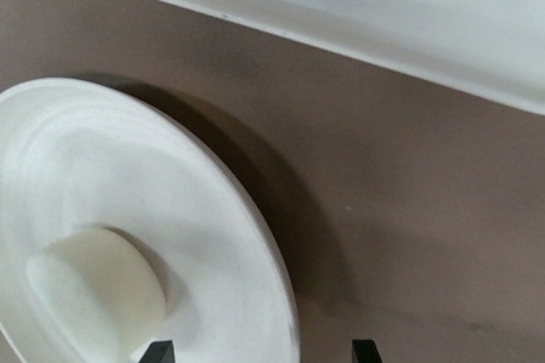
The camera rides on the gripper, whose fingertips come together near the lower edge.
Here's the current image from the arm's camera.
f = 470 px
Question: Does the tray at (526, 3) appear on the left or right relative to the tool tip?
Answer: right

